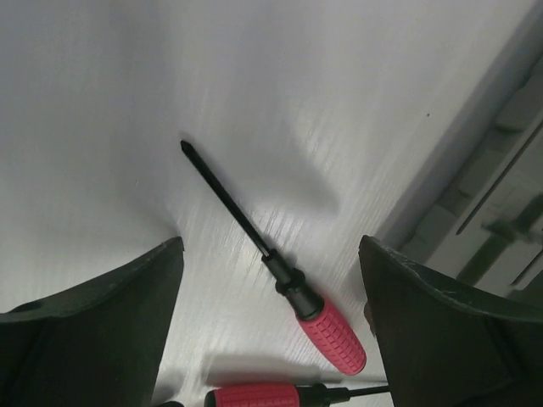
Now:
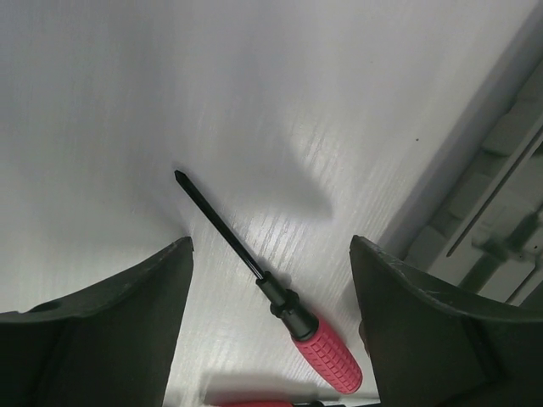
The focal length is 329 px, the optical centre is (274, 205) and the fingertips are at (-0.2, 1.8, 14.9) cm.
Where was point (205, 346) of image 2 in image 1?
[208, 325]
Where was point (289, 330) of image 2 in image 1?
[294, 309]
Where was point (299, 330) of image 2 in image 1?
[304, 309]
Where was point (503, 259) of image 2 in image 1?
[511, 240]
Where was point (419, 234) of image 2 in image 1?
[427, 213]
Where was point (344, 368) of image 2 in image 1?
[349, 349]
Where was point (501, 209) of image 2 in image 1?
[510, 190]
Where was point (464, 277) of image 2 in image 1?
[473, 256]
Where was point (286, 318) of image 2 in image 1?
[291, 296]
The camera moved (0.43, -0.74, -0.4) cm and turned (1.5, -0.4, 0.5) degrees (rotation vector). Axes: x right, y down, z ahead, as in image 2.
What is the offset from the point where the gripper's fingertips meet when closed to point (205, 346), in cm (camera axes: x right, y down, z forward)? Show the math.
Match in image 1: (208, 325)
Lens distortion: small
Without the rotation = (208, 325) rotated by (-1.5, 0.4, -0.5) degrees = (211, 335)
Disparity in y = 335 - 346 = -11 px
Pixels from centre = 335 - 205 = 130 px
Depth = (focal length · move down - pixels from centre · move ahead) / disparity = (329 · (-0.74) - 130 · (-0.4)) / (-11) = (-243.46 - (-52)) / (-11) = -191.46 / (-11) = 17.4 cm
Right of the camera ≈ -3.7 cm
Down from the camera ≈ 7.6 cm
From the fingertips = (right, down, depth) - fingertips = (-3.7, 7.6, 17.4) - (-0.2, 1.8, 14.9) = (-3.5, 5.8, 2.5) cm
Would closing now pinch that exact spot? no
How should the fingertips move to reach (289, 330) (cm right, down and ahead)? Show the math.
Match in image 1: (294, 309)
Lens distortion: small
Without the rotation = (294, 309) rotated by (-1.5, 0.4, -0.5) degrees = (297, 318)
Disparity in y = 318 - 330 = -12 px
Pixels from centre = 318 - 205 = 113 px
Depth = (focal length · move down - pixels from centre · move ahead) / disparity = (329 · (-0.74) - 113 · (-0.4)) / (-12) = (-243.46 - (-45.2)) / (-12) = -198.26 / (-12) = 16.5 cm
Right of the camera = (x - centre x) · depth / focal length = (289 - 274) · 16.5 / 329 = 0.8 cm
Down from the camera = (y - centre y) · depth / focal length = (330 - 205) · 16.5 / 329 = 6.3 cm
From the fingertips = (right, down, depth) - fingertips = (0.8, 6.3, 16.5) - (-0.2, 1.8, 14.9) = (1.0, 4.5, 1.6) cm
Would closing now pinch that exact spot? no
